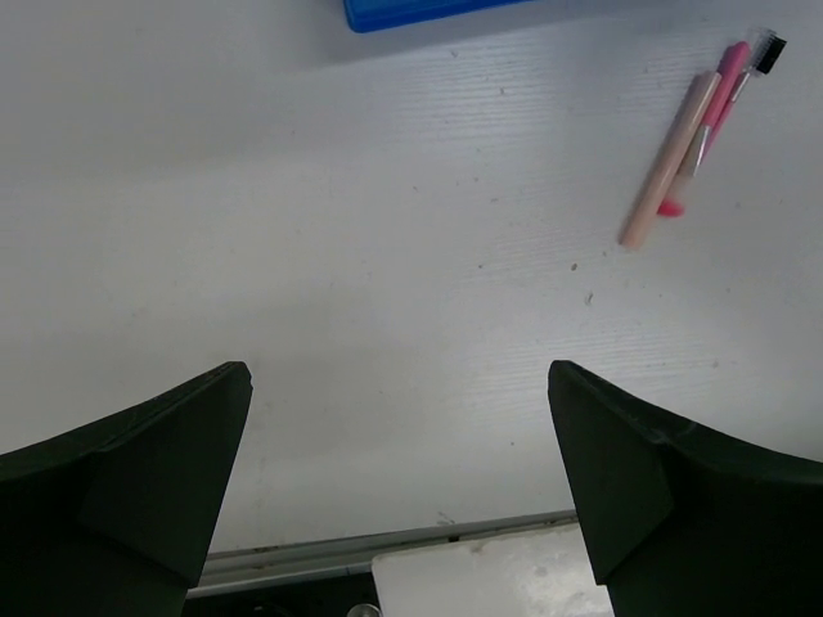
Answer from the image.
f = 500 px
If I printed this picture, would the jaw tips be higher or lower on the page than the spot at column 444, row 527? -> higher
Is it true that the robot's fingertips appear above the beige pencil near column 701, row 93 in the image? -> no
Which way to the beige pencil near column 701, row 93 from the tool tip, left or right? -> right
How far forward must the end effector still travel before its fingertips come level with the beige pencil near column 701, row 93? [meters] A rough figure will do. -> 0.26
